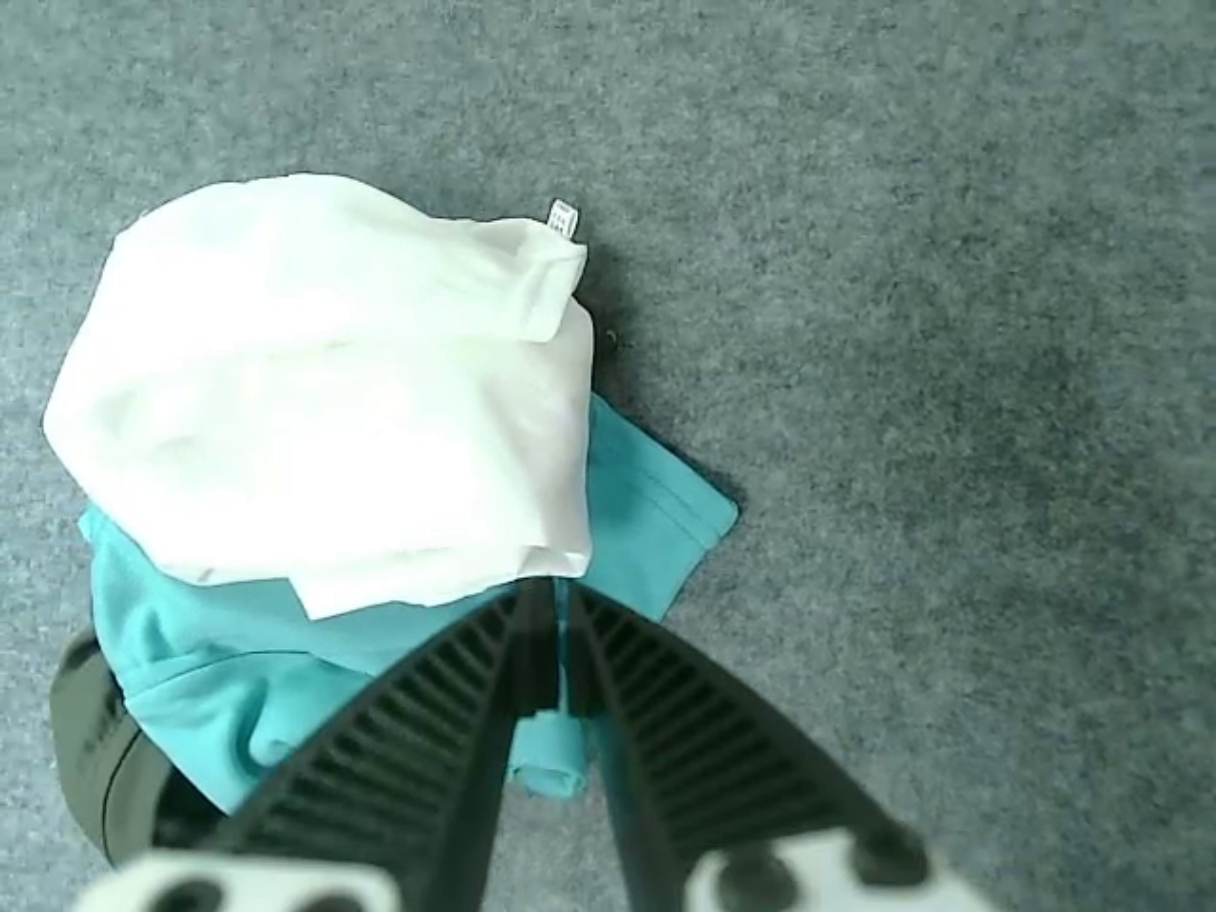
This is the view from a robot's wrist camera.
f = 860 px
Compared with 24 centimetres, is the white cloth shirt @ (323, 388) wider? nope
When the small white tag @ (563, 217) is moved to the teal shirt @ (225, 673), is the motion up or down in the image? down
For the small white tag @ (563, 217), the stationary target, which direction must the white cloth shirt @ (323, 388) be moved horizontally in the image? right
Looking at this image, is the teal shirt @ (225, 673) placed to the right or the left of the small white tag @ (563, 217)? left
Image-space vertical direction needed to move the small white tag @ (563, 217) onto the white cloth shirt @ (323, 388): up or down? down
